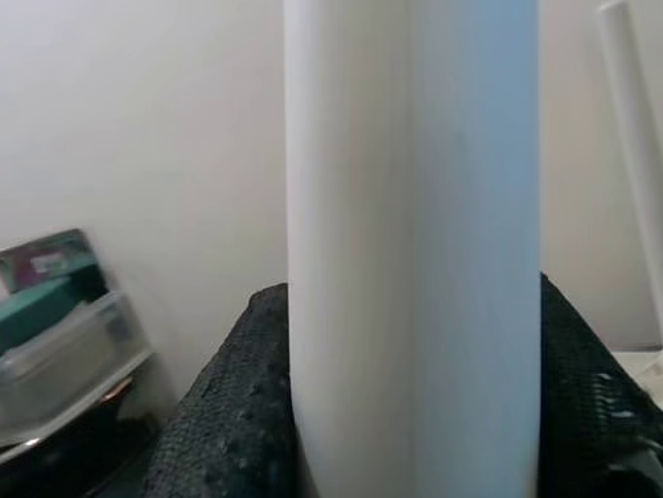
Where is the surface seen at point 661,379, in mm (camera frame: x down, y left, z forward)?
(139, -349, 550)

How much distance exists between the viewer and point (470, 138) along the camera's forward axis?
5.8 cm

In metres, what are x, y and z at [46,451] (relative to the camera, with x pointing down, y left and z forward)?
(0.336, 0.472, 0.905)

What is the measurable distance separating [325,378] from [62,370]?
1.010m

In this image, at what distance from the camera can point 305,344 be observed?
2.46 inches

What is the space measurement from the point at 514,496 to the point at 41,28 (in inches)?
41.00

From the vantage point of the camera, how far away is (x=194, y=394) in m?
0.065

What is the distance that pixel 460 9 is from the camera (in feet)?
0.188

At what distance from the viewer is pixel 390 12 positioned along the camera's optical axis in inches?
2.27

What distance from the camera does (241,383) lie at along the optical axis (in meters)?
0.064

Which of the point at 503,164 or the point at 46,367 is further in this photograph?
the point at 46,367

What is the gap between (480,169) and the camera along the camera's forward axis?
0.058 metres

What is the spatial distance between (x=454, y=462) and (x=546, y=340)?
0.020 m

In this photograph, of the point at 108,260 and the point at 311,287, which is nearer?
the point at 311,287

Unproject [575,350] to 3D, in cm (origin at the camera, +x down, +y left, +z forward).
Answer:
(1.2, -2.9, 6.3)

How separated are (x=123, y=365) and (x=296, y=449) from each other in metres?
1.065

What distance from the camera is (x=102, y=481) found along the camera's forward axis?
0.894 meters

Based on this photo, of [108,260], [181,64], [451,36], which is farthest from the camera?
[108,260]

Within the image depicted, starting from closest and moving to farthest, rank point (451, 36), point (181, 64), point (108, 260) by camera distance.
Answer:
point (451, 36) → point (181, 64) → point (108, 260)

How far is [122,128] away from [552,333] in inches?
37.04

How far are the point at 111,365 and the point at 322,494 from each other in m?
1.066

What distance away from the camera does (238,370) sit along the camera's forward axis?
66mm

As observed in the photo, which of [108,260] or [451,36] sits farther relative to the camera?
[108,260]
